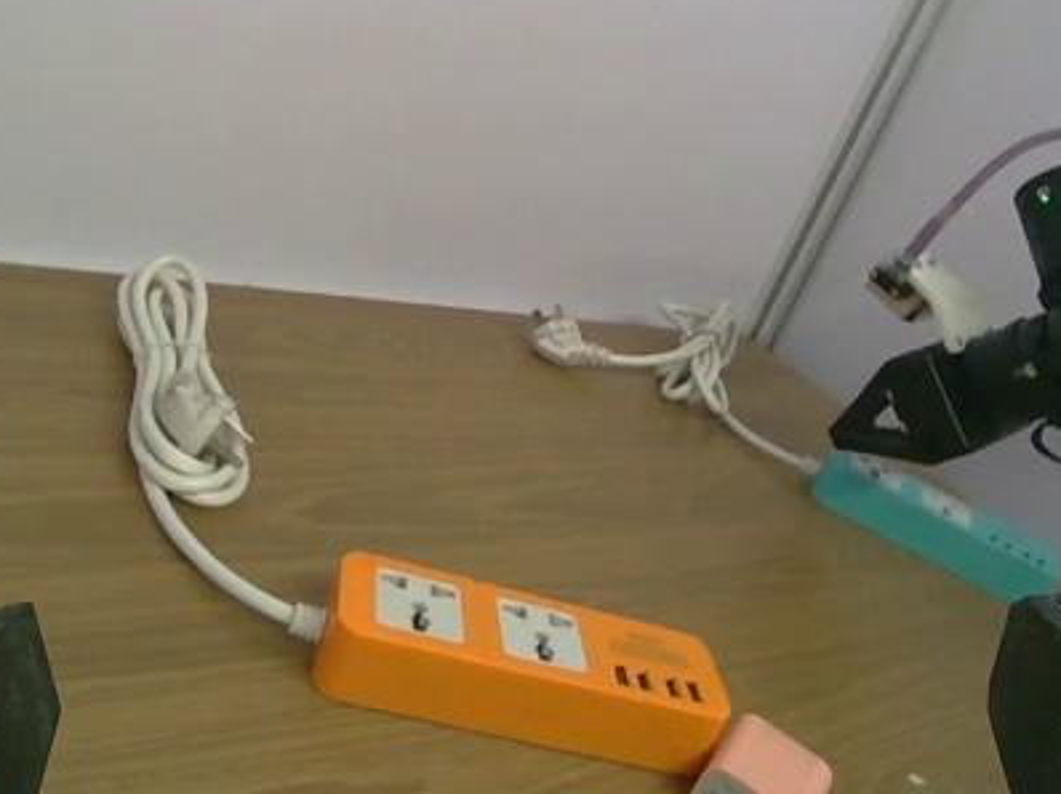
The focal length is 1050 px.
If a vertical line swept across the image from left to right, which would it hit last: the pink block at 763,790 or the teal power strip at 977,547? Answer: the teal power strip
Would it be incorrect to say the teal power strip at 977,547 sits farther from the lens than the pink block at 763,790? Answer: no
To keep a tool well away from the orange power strip at 430,643, on which side of the teal power strip at 977,547 should it wait, left or right in the image? Answer: right
In image coordinates where x increases rightward, what sign, positive or negative, does the horizontal displacement from the orange power strip at 430,643 to the pink block at 763,790 have? Answer: positive
Does the teal power strip at 977,547 fail to be nearer the camera than the pink block at 763,790? Answer: yes
